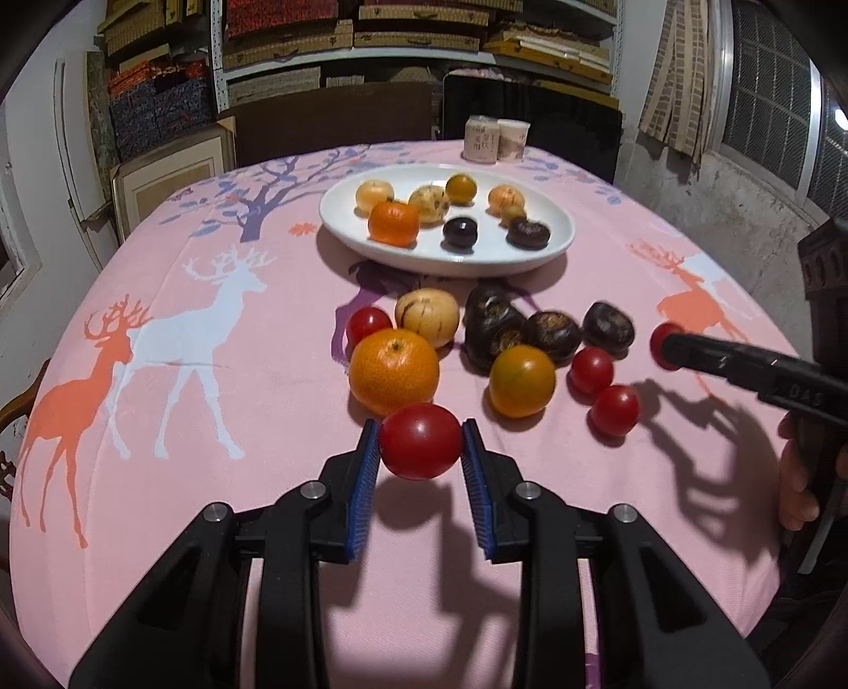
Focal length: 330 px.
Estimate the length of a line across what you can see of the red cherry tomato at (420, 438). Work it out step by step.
Actual size ≈ 2.8 cm
Edges: (414, 404), (428, 479)
Size in the image = √((428 − 414)² + (479 − 404)²) = 76 px
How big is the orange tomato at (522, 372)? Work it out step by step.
Actual size ≈ 3.9 cm
Edges: (522, 344), (522, 418)
Size in the image = 418 − 344 = 74 px
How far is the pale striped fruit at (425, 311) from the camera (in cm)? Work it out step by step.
Actual size ≈ 4.0 cm
Edges: (400, 296), (457, 330)
Size in the image = √((457 − 400)² + (330 − 296)²) = 66 px
Distance from the camera = focal length × actual size ÷ size in the image = 330 × 4.0 ÷ 66 = 20.0 cm
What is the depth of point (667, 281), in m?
0.292
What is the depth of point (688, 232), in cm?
110.3
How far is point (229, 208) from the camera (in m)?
0.381
